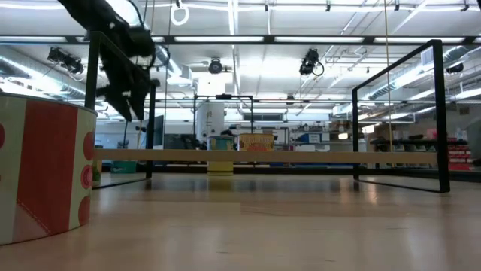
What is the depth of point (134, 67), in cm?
60.4
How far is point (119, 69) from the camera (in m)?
0.566
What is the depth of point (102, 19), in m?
0.528
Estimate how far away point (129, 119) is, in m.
0.641
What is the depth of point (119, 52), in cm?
56.0
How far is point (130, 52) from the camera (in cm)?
60.6
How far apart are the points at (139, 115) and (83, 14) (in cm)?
23.9
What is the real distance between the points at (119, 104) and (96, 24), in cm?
18.5
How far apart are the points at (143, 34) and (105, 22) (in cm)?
9.7
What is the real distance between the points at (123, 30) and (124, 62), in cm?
7.9
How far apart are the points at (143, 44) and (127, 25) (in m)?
0.052
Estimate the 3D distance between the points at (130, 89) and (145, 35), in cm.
14.6
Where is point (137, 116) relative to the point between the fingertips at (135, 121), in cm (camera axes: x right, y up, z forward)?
1.6, 1.2, -2.5
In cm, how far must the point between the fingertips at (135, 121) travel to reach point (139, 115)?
3.5
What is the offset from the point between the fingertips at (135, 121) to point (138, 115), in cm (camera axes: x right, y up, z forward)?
1.9, 1.3, -2.7
